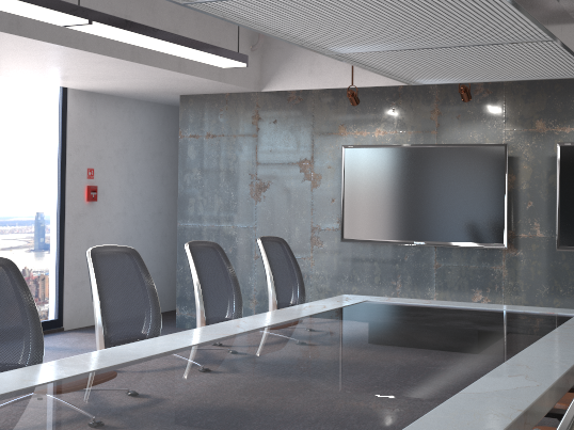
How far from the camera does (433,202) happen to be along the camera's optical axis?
8949mm

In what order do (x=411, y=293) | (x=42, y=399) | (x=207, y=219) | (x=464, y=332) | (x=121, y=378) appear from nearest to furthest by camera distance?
(x=42, y=399) → (x=121, y=378) → (x=464, y=332) → (x=411, y=293) → (x=207, y=219)

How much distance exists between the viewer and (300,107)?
380 inches

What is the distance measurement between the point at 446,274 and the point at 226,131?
278 cm

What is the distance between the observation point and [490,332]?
5048 mm

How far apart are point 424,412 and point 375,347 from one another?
133cm

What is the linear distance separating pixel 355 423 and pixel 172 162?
905cm

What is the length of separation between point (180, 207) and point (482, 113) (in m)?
3.42

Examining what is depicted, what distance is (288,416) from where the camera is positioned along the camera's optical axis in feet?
9.97

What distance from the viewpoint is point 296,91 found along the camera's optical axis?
968cm

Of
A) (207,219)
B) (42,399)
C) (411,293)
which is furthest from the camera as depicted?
(207,219)

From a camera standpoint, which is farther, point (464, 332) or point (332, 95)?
point (332, 95)

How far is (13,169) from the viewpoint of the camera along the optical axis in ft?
30.2

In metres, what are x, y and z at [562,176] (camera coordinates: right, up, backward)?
(2.43, 0.34, -8.44)

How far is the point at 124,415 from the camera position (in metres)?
3.00

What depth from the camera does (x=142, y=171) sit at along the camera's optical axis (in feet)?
36.7

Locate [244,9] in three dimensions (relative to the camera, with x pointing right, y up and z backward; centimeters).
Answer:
(-20, 96, -436)

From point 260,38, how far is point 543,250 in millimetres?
3457

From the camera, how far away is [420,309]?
19.7ft

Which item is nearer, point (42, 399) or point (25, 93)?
point (42, 399)

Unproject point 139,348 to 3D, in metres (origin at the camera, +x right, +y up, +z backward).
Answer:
(-0.67, -0.60, -4.28)

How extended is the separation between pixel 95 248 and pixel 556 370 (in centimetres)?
243

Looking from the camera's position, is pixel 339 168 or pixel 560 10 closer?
pixel 560 10
